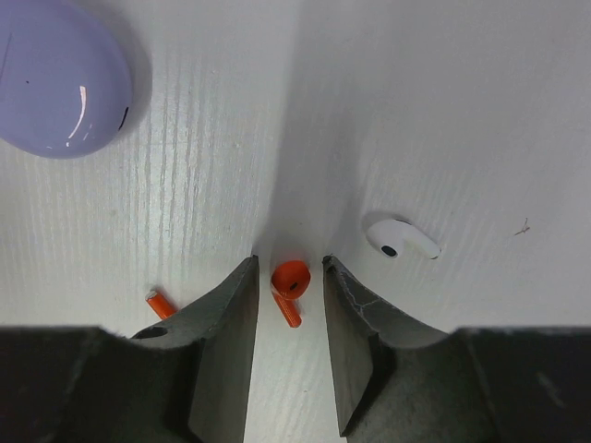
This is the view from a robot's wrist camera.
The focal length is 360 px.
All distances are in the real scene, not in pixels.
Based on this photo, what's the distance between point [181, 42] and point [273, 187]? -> 6 centimetres.
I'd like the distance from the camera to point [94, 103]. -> 11 centimetres.
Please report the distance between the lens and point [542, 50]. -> 12 centimetres.
